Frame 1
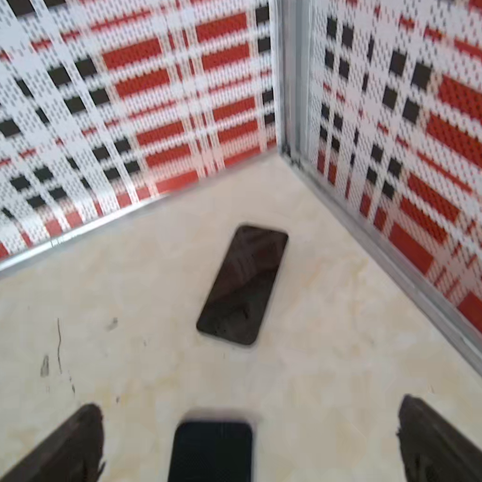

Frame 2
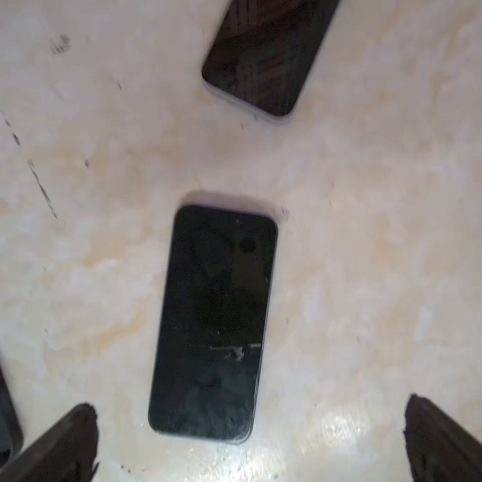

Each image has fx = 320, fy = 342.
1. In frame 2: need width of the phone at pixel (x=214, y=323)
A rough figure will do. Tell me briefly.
It's about 0.07 metres across.
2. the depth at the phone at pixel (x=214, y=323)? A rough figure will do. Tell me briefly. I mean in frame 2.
0.22 metres from the camera.
